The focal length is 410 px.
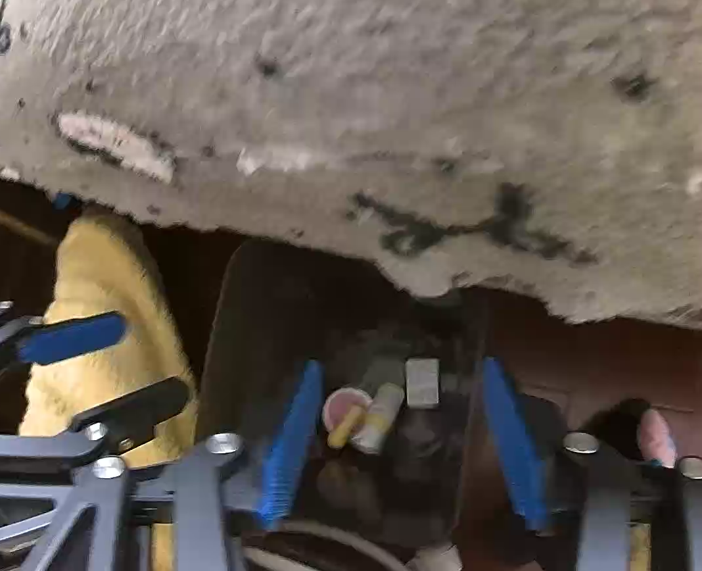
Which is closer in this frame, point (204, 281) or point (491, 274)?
point (491, 274)

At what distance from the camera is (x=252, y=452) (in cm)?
7.9

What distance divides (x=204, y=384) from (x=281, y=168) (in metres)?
0.196

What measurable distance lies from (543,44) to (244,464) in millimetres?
108

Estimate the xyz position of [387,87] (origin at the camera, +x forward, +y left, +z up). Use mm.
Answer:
(98, -9, 52)

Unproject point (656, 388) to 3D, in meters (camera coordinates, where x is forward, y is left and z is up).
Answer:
(0.382, -0.370, -0.133)

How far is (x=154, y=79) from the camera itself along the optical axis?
0.123 meters

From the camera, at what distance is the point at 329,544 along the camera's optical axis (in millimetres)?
347

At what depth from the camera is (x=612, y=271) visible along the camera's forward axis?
0.434 ft

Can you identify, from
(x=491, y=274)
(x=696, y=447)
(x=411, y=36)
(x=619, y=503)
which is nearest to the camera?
(x=619, y=503)

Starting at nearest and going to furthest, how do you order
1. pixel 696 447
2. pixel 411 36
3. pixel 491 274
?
1. pixel 411 36
2. pixel 491 274
3. pixel 696 447

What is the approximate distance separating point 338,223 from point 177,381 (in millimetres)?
104

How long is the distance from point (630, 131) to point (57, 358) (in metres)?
0.235

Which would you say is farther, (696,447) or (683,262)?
(696,447)

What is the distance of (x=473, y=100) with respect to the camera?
0.092 metres

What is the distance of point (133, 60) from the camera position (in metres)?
0.116

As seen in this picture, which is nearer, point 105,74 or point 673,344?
point 105,74

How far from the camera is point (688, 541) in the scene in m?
0.040

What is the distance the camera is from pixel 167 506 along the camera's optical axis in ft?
0.217

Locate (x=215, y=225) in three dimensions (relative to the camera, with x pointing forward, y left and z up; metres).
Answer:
(0.253, 0.090, 0.038)

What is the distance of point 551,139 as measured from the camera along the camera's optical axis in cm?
9.2

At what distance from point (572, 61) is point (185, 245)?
0.616 meters

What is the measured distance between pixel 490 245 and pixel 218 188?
134 millimetres
